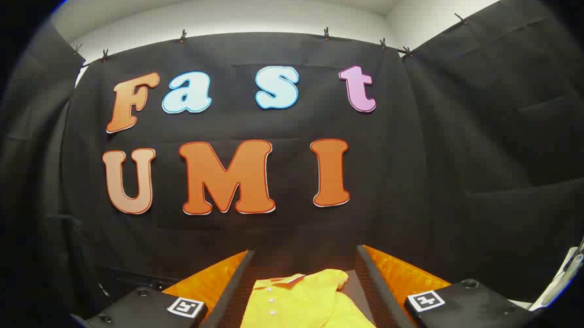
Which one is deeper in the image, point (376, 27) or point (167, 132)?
point (376, 27)

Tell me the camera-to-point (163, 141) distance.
approx. 31.9 inches

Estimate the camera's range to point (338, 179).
approx. 35.0 inches

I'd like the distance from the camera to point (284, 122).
approx. 35.3 inches

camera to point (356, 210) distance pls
approx. 35.1 inches

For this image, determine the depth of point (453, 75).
approx. 30.2 inches

